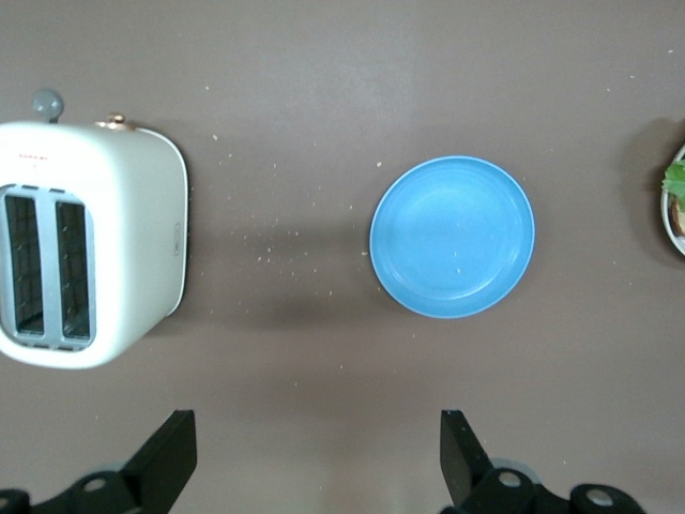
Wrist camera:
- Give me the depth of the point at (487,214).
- 0.51 metres.
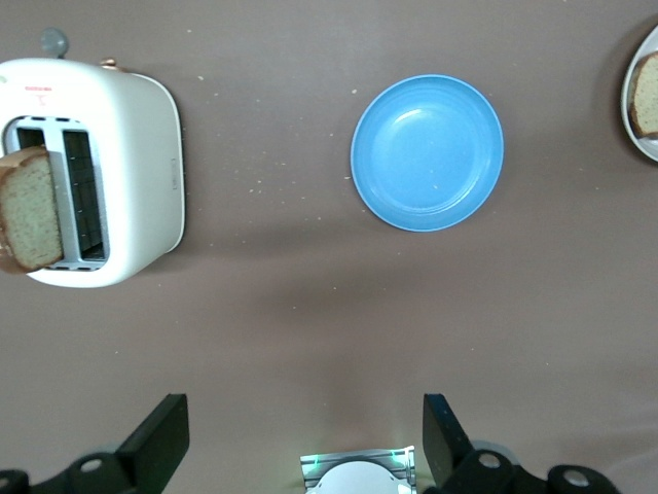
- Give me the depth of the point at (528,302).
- 0.61 metres.
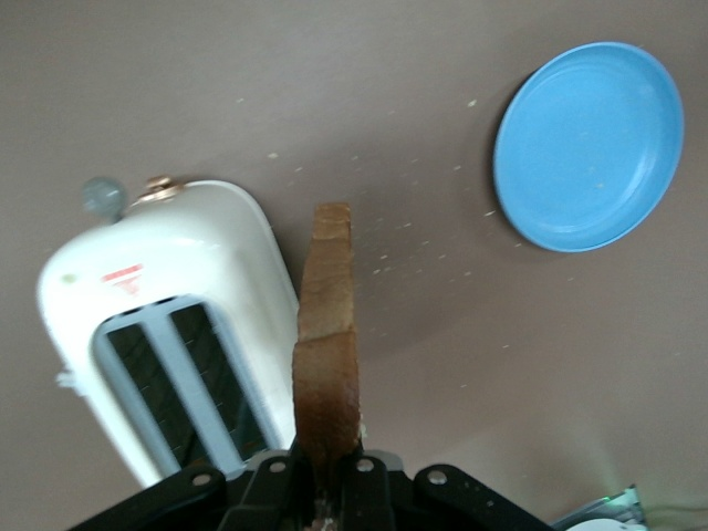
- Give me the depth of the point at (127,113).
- 0.37 metres.
